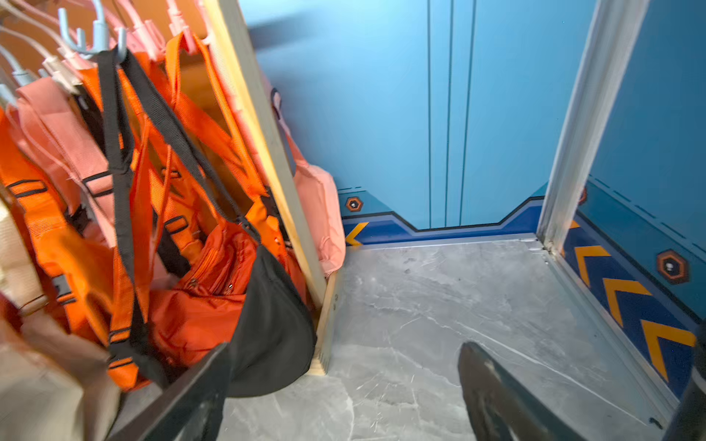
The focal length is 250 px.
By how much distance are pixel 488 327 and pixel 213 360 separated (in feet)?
1.57

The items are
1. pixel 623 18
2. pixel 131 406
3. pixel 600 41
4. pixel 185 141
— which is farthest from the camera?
pixel 131 406

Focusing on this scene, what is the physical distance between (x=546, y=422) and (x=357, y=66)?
0.52 m

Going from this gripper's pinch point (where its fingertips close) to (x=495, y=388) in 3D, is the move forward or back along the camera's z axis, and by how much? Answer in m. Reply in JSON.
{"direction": "back", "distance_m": 0.021}

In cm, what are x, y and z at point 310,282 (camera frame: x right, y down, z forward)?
(-6.3, 11.2, 44.6)

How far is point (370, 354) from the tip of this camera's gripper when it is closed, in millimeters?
389

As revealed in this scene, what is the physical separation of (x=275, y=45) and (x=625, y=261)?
0.71 metres

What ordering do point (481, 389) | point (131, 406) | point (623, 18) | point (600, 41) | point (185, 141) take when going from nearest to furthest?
point (481, 389)
point (185, 141)
point (623, 18)
point (600, 41)
point (131, 406)

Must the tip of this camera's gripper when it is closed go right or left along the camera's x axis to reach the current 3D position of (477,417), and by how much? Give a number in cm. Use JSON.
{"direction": "right", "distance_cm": 4.5}

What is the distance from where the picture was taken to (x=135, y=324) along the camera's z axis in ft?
1.13

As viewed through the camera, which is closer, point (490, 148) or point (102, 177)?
point (102, 177)

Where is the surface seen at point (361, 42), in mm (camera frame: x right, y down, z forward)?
(30, -293, 448)

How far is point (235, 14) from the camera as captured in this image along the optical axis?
0.27 metres

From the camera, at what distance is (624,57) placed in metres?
0.38

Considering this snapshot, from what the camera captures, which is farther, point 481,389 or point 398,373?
point 398,373

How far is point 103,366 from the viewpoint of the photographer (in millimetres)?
452

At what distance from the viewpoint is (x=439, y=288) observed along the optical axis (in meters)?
0.52

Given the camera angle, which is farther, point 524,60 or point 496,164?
point 496,164

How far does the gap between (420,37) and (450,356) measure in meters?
0.51

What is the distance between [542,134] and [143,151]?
2.230ft

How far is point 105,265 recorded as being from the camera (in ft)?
1.06

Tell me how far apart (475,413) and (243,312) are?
0.930ft

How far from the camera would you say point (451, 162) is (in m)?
0.55

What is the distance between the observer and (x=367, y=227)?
66.9cm

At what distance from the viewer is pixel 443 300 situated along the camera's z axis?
1.617ft

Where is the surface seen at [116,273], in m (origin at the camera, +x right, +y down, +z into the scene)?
(-0.296, 0.070, 0.319)

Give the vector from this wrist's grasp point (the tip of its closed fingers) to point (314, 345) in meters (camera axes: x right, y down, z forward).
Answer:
(-0.046, 0.129, 0.272)
